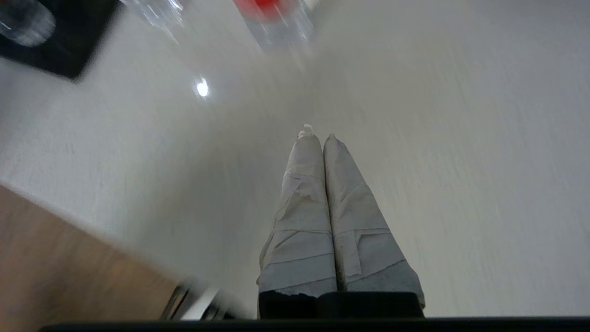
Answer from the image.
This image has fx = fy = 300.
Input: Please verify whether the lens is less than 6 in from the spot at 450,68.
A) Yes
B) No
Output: B
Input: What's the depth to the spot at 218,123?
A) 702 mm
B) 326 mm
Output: B
